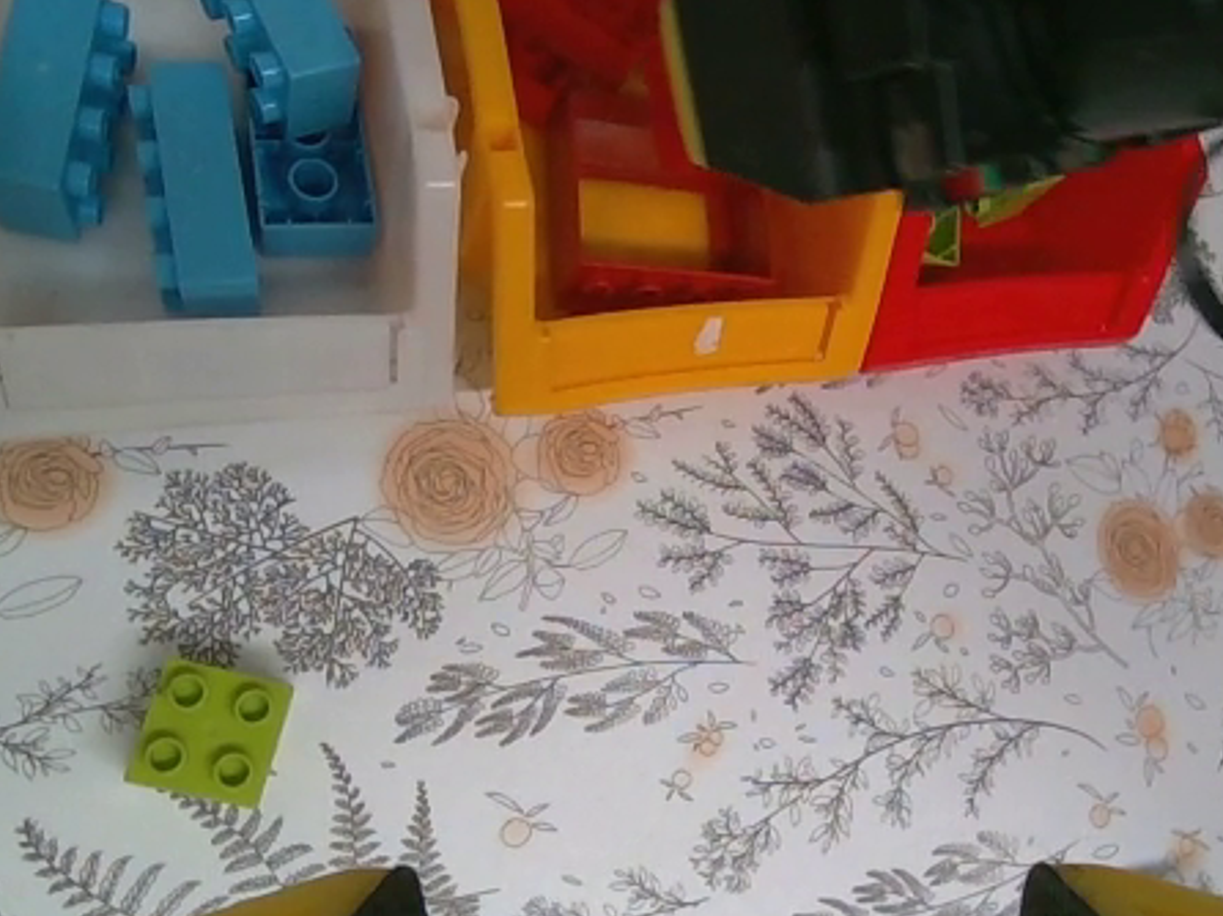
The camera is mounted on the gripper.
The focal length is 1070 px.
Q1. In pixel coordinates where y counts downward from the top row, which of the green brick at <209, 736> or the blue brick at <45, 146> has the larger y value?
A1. the green brick

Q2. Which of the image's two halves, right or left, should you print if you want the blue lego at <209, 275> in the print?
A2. left

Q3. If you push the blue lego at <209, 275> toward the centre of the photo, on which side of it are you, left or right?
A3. left

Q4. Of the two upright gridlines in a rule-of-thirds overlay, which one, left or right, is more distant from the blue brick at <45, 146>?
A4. right

